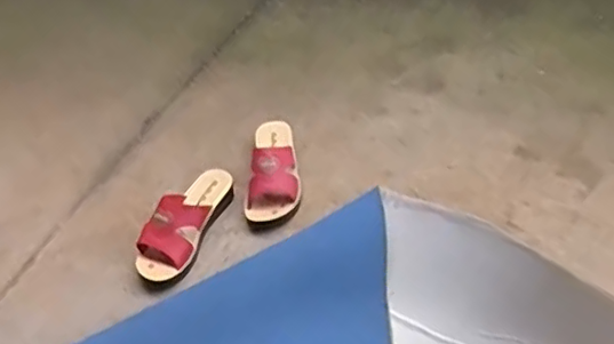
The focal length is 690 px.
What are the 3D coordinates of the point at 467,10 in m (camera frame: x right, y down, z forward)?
(0.345, -0.349, 1.504)

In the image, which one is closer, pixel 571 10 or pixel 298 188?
pixel 298 188

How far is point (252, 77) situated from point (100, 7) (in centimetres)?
50.5

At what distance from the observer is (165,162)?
118.7 cm

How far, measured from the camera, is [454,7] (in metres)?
1.52

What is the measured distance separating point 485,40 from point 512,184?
0.42 meters

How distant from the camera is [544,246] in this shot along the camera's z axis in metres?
1.01

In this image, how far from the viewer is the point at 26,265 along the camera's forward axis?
3.465 ft

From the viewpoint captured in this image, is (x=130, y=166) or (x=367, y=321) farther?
(x=130, y=166)

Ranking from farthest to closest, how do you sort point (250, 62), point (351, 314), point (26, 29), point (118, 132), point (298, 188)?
point (26, 29), point (250, 62), point (118, 132), point (298, 188), point (351, 314)

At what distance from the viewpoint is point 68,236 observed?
1.09m

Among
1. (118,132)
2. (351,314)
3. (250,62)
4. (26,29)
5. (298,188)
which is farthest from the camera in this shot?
(26,29)

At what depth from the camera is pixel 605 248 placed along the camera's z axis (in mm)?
1010

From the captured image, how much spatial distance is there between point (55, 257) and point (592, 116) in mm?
946

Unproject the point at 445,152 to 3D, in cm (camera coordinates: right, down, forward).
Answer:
(23.3, -3.3, 117.2)

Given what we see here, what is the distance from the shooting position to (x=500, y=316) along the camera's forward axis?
34.85 inches

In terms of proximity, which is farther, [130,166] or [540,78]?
[540,78]

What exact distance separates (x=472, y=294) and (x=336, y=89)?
540mm

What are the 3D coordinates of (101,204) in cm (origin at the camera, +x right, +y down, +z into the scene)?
(-34.5, 5.4, 113.3)

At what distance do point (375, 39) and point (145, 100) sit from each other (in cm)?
48.8

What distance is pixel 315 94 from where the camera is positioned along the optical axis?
52.00 inches

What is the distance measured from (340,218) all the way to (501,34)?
0.69m

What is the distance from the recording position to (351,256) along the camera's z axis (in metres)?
0.93
